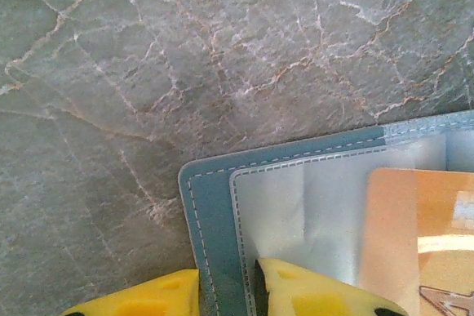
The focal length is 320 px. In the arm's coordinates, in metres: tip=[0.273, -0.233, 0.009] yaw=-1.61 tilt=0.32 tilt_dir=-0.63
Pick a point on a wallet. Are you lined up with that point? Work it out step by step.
Wallet: pixel (287, 202)
Where the gripper would land: (228, 274)
Gap right in the image ≈ 0.016 m
Gap up in the image ≈ 0.021 m
Image right, in the arm's axes = (cos(yaw), sin(yaw)) = (cos(-1.61), sin(-1.61)) = (-0.039, -0.999)
Image up, in the arm's axes = (-sin(yaw), cos(yaw)) = (0.999, -0.039)
Move = gap right × image right + gap up × image up = 0.016 × (-0.039, -0.999) + 0.021 × (0.999, -0.039) = (0.020, -0.017) m
Goal = tip + move = (0.273, -0.233) + (0.020, -0.017) = (0.293, -0.250) m
Distance to move = √(0.020² + (-0.017)²) = 0.026 m
Lined up (within 0.02 m)? 0.026 ≥ 0.02, so no
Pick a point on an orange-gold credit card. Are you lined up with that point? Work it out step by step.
Orange-gold credit card: pixel (425, 260)
Where the gripper would land: (228, 274)
Gap right in the image ≈ 0.055 m
Gap up in the image ≈ 0.004 m
Image right, in the arm's axes = (cos(yaw), sin(yaw)) = (cos(-1.61), sin(-1.61)) = (-0.039, -0.999)
Image up, in the arm's axes = (-sin(yaw), cos(yaw)) = (0.999, -0.039)
Move = gap right × image right + gap up × image up = 0.055 × (-0.039, -0.999) + 0.004 × (0.999, -0.039) = (0.002, -0.055) m
Goal = tip + move = (0.273, -0.233) + (0.002, -0.055) = (0.275, -0.288) m
Distance to move = √(0.002² + (-0.055)²) = 0.055 m
Lined up (within 0.02 m)? 0.055 ≥ 0.02, so no
